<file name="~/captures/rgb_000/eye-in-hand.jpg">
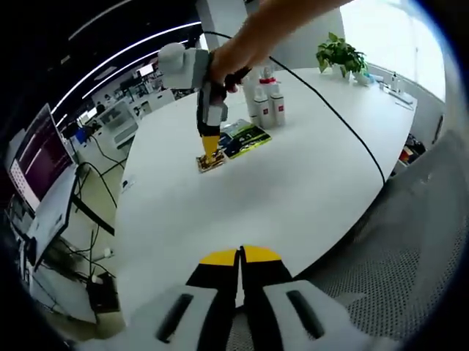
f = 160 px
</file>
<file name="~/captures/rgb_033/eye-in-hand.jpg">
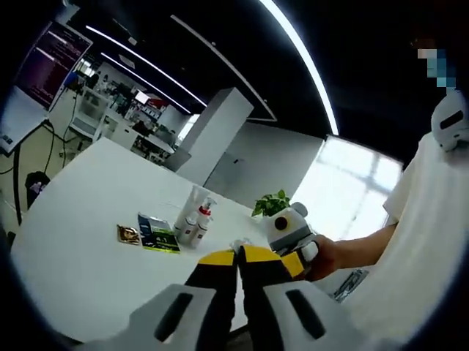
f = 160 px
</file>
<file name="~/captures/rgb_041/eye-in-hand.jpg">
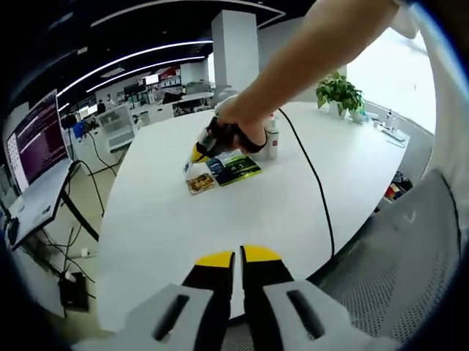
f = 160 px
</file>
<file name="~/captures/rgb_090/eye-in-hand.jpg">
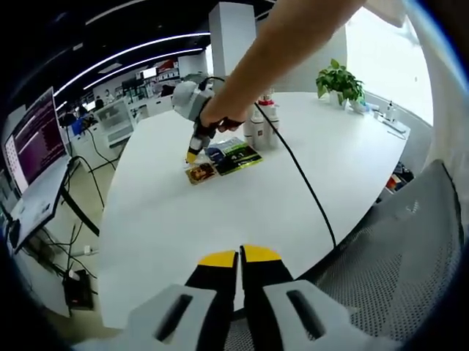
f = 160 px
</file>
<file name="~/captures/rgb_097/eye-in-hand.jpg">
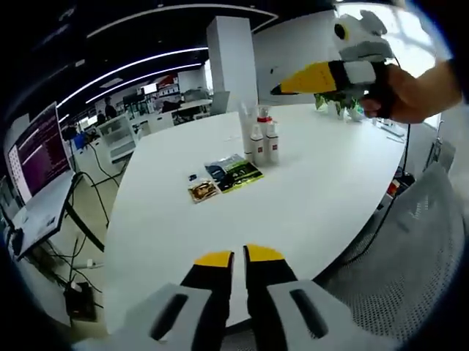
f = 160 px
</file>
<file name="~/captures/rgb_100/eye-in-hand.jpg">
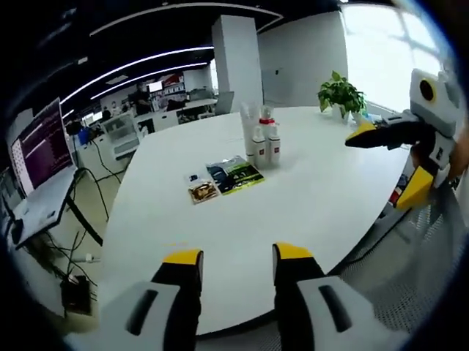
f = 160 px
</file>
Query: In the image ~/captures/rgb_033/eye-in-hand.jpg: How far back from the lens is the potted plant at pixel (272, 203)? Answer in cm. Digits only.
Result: 120.5
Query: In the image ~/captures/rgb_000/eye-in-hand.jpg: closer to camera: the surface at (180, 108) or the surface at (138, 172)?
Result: surface at (138, 172)
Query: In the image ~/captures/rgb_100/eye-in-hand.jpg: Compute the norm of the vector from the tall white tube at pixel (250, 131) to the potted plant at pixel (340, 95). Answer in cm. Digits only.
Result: 86.5
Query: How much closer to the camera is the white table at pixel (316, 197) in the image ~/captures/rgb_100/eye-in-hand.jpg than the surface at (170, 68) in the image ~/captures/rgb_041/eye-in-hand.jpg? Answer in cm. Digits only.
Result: 377.8
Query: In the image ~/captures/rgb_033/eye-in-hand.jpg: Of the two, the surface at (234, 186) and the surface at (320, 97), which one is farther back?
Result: surface at (234, 186)
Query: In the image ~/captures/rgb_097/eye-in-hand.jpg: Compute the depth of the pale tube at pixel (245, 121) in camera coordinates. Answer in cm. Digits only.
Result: 38.6
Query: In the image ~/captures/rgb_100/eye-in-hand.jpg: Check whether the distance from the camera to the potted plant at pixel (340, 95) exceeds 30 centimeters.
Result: Yes
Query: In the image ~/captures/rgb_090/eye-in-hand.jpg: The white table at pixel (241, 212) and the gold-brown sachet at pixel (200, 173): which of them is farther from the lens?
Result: gold-brown sachet
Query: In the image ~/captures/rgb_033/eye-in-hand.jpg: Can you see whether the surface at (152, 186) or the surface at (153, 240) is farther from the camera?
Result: surface at (152, 186)
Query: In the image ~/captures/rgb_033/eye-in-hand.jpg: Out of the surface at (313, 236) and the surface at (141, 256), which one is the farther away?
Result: surface at (141, 256)
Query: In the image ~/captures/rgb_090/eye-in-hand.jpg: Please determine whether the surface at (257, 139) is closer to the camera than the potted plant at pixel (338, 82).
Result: Yes
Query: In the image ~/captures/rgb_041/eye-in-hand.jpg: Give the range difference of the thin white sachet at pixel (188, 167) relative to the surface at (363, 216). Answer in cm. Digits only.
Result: 14.0
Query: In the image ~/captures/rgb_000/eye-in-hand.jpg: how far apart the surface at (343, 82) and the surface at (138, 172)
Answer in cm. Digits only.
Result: 121.4
